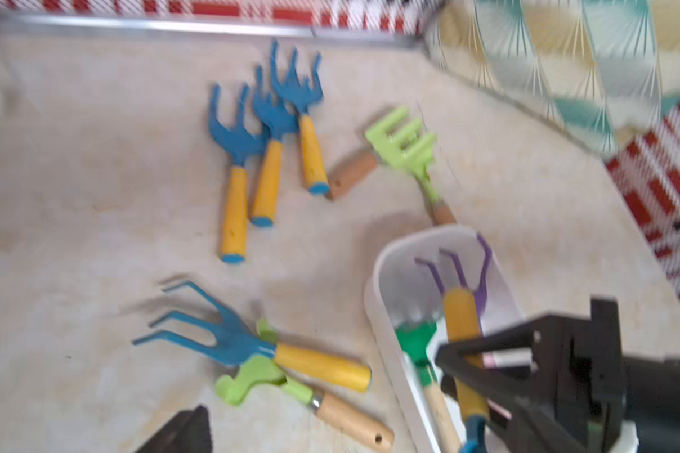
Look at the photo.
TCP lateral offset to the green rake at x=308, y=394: 0.047 meters left
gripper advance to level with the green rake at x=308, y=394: 0.191 meters
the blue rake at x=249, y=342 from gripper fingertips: 0.282 meters
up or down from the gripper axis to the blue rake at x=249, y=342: down
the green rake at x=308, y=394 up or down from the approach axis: down
